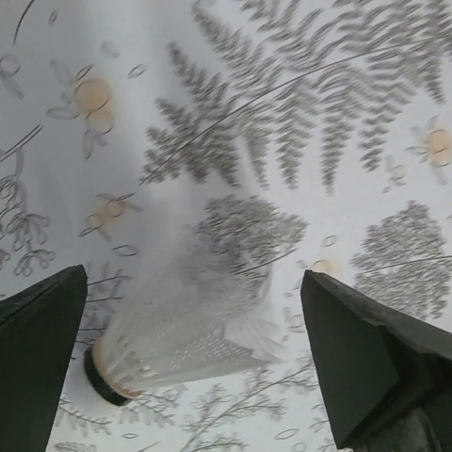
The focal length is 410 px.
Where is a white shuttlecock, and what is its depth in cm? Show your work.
Location: (188, 333)
Edges: (85, 353), (268, 292)
Size in pixels = sqrt((268 - 85)^2 + (353 - 292)^2) = 193 px
True size: about 8.3 cm
Distance = focal length * true size / size in pixels = 410 * 8.3 / 193 = 17.6 cm
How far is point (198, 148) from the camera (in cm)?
16.3
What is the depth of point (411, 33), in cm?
17.4
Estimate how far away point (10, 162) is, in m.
0.150
